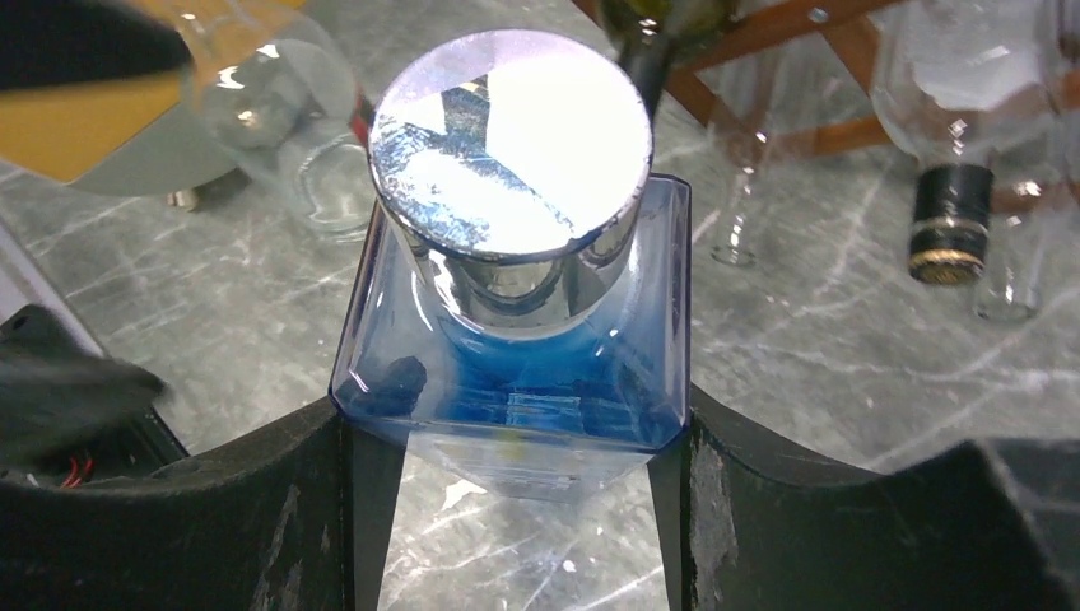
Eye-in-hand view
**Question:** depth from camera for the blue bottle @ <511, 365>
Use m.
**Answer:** 0.092 m

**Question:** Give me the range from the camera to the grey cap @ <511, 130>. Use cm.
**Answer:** 6.4 cm

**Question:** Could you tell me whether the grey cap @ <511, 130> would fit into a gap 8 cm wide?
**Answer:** yep

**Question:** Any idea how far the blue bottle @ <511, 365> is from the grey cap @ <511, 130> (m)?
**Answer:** 0.041 m

